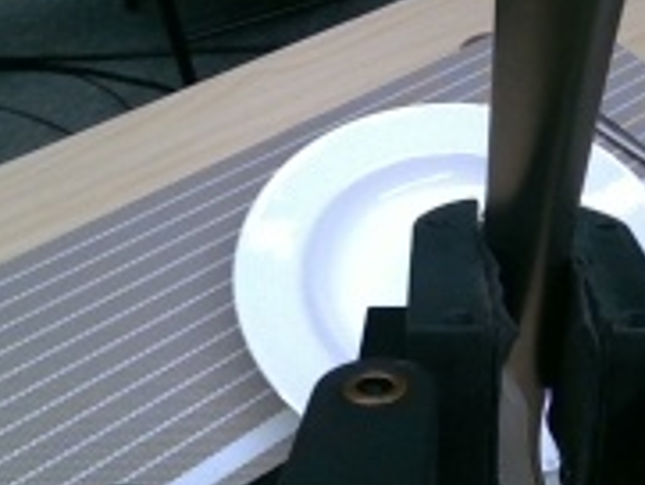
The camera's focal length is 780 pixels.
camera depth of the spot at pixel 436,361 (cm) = 7.6
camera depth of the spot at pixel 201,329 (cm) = 38.4
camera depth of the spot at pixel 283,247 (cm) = 37.1
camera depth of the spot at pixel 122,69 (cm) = 147.2
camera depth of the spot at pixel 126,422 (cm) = 35.7
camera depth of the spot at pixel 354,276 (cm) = 38.3
